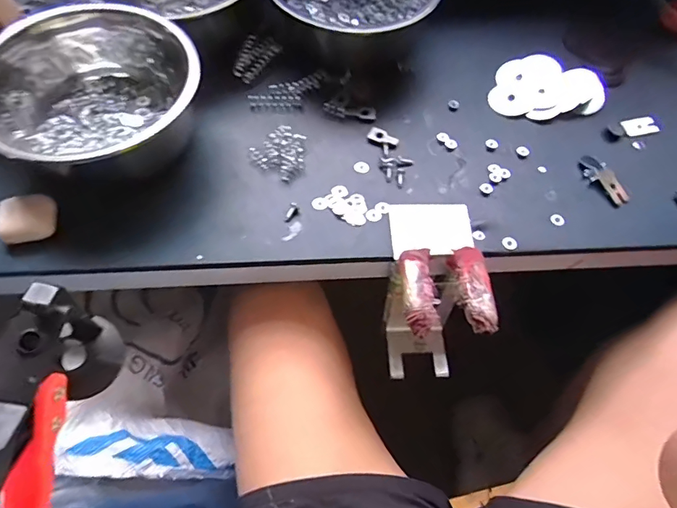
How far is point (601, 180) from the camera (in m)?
0.45
